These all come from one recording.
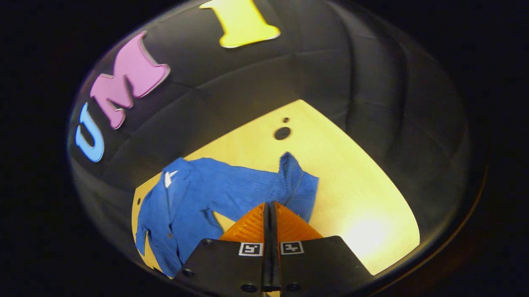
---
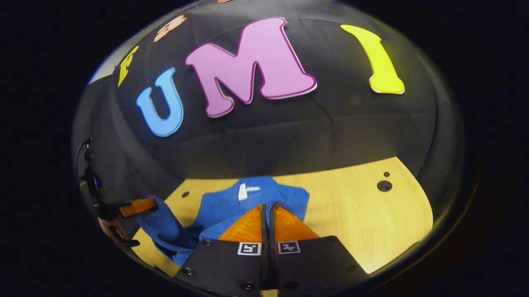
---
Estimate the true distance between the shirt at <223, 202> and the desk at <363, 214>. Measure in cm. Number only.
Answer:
45.6
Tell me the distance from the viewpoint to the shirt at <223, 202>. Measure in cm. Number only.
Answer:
43.4
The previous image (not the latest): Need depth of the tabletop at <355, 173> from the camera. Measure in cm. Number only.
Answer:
21.8
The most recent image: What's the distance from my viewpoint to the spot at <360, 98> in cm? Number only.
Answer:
26.8
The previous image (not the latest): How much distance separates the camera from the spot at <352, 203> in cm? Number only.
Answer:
18.2
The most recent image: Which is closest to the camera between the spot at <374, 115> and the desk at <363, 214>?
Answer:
desk at <363, 214>
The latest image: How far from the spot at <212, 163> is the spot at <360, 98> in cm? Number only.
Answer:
61.0
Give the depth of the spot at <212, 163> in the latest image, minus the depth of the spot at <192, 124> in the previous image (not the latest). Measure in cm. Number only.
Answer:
12.8
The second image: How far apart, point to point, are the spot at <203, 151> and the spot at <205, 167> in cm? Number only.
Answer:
10.6
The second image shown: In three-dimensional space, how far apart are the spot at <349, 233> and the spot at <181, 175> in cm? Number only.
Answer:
86.2
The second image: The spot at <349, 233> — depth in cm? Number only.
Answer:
20.2
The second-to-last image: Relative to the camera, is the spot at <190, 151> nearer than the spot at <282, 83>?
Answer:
nope
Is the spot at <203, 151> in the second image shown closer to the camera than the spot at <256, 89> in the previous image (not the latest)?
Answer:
nope
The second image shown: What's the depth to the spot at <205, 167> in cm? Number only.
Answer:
56.9
